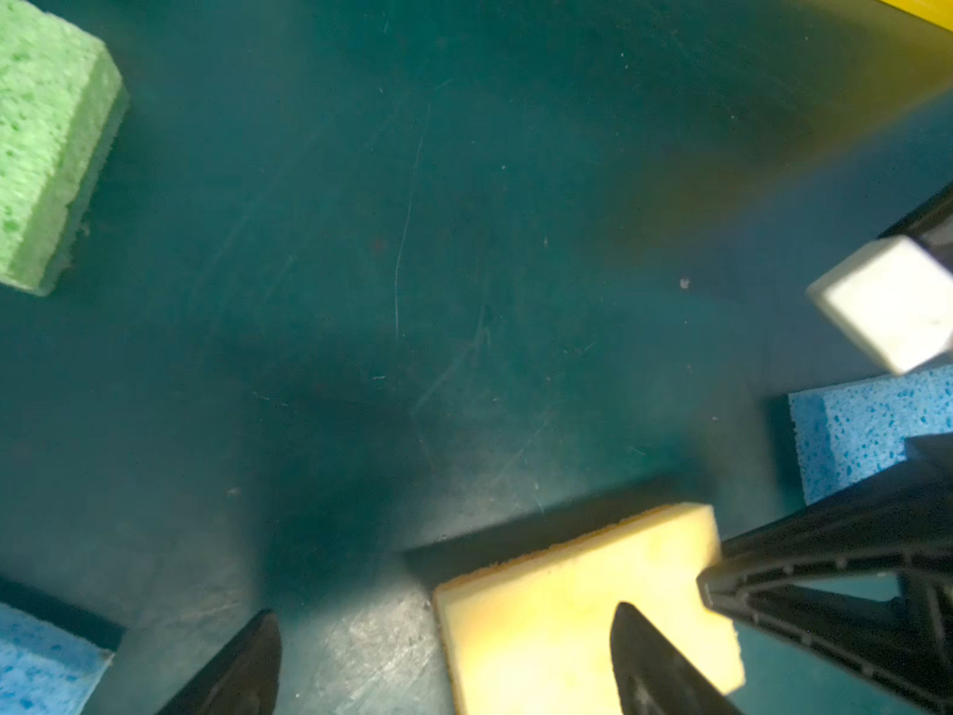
**Suppose you stand behind the camera facing the same way. Which shoulder, left or right, is the blue sponge at column 854, row 420 farther from?**
left

**If you listed the objects in the order a Hebrew reader scans a line, which comes last, the yellow sponge at column 529, row 612 or the blue sponge at column 854, row 420?**
the yellow sponge

**Which side of the yellow sponge at column 529, row 612, right or left in the camera view, faces away from the outer green sponge at column 0, row 85?**
right

**If the camera moved only as far as the blue sponge at column 854, row 420 is away, would it still fall short of the outer green sponge at column 0, row 85?**
no

**Looking through the wrist camera, on which side of the gripper would you find the outer green sponge at column 0, row 85: right or left?**
left

**Towing the blue sponge at column 854, row 420 and the outer green sponge at column 0, row 85 away from the lens together, is the outer green sponge at column 0, row 85 the trailing one?**
yes

